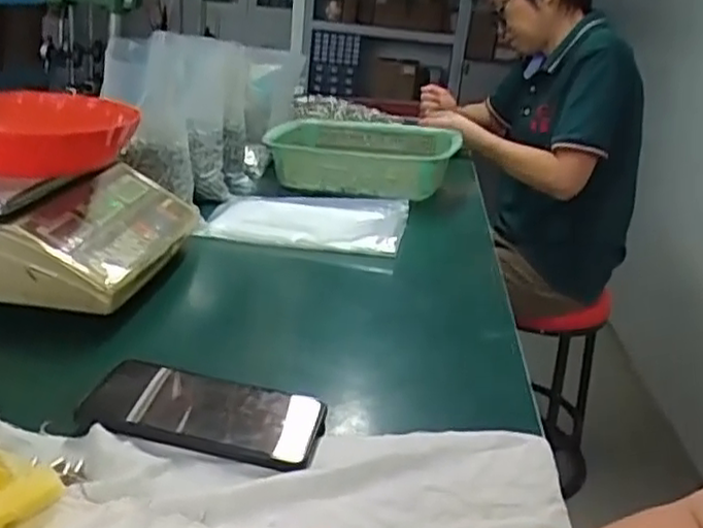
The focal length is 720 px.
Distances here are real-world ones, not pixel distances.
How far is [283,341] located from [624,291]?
1.19 metres

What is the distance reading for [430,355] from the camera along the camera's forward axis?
2.103ft

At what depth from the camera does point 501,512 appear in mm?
448

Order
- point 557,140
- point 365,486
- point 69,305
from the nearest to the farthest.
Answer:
point 365,486, point 69,305, point 557,140

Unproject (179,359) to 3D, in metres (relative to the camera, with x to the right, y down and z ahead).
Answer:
(-0.153, 0.085, 0.639)

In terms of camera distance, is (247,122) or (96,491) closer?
(96,491)

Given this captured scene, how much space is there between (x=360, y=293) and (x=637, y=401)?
138.8 cm

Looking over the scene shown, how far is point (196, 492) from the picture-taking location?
0.44 m

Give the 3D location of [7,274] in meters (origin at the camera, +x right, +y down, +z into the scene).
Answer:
(-0.294, 0.009, 0.615)

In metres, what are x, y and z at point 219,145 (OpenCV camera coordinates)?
(-0.192, -0.171, 1.042)

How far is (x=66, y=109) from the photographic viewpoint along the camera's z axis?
790mm

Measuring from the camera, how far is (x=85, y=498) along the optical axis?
1.375ft

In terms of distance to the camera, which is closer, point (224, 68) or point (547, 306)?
point (224, 68)

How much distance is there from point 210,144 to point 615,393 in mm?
1298

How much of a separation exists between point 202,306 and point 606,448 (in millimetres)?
1495

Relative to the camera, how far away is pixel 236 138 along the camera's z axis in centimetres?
111.7

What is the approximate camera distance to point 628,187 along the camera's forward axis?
153.1 cm

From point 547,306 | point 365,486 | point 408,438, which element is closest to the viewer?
point 365,486

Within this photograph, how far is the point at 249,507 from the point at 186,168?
58.5 cm

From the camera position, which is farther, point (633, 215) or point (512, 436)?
point (633, 215)

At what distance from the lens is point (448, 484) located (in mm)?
470

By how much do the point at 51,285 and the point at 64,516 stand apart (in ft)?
0.87

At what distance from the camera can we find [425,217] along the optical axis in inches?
41.19
